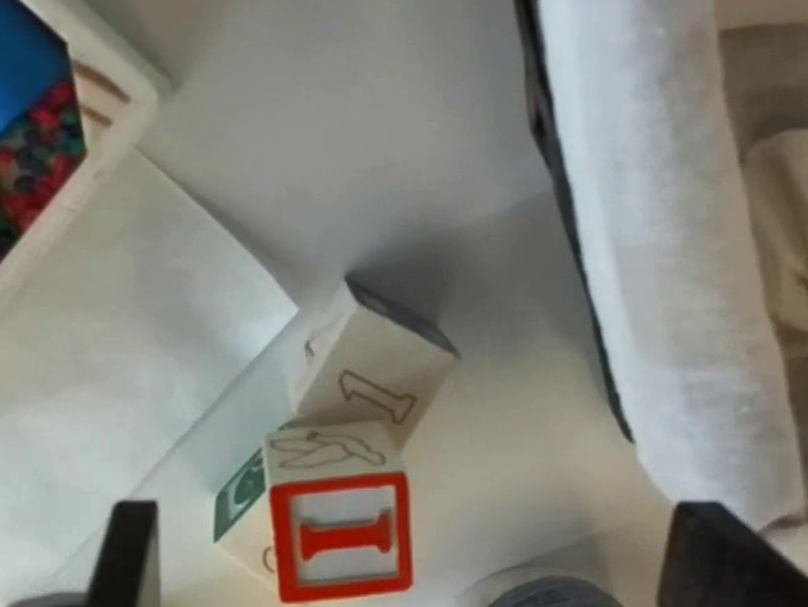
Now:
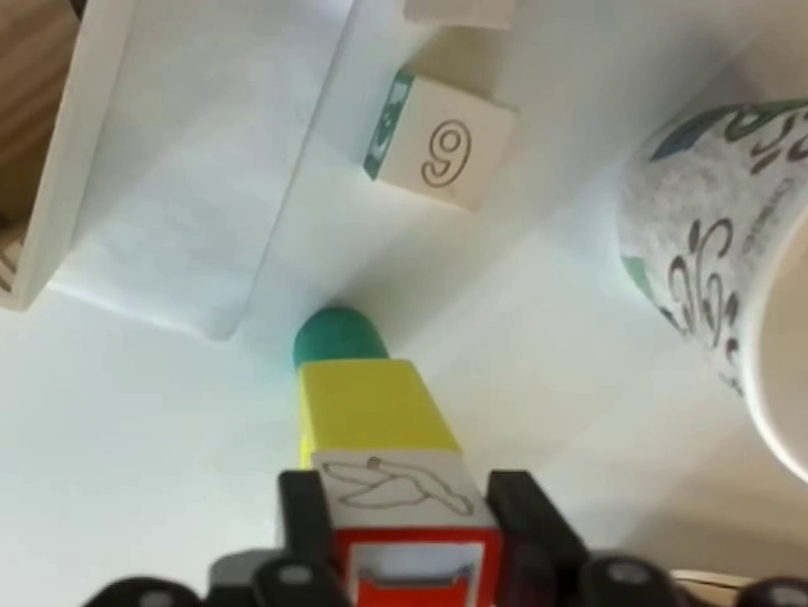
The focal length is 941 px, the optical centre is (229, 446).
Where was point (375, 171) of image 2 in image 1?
[222, 529]
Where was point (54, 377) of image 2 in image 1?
out of view
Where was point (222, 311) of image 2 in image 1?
[24, 577]
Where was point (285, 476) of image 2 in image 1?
moved
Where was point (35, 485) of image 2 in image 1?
out of view
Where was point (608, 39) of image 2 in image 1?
[490, 476]
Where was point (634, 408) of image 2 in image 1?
out of view
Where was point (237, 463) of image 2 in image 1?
out of view
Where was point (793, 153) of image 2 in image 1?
out of view
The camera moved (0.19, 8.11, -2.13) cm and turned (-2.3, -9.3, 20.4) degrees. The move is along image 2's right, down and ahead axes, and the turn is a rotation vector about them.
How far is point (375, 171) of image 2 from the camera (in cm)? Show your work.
In image 1: (222, 529)
Lens distortion: small
Without the rotation = (222, 529) rotated by (2.3, 9.3, -20.4) degrees = (396, 463)
Parallax in y = 463 - 171 = 292 px
Pixels from centre = 463 - 446 = 17 px
Depth = (focal length * move down - pixels from centre * move ahead) / parallax = (941 * 8.11 - 17 * (-2.13)) / 292 = (7631.51 - (-36.21)) / 292 = 7667.72 / 292 = 26.3 cm
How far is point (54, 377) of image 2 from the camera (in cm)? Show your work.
In image 1: out of view, so can't triangulate
Estimated depth ~ 31.0 cm
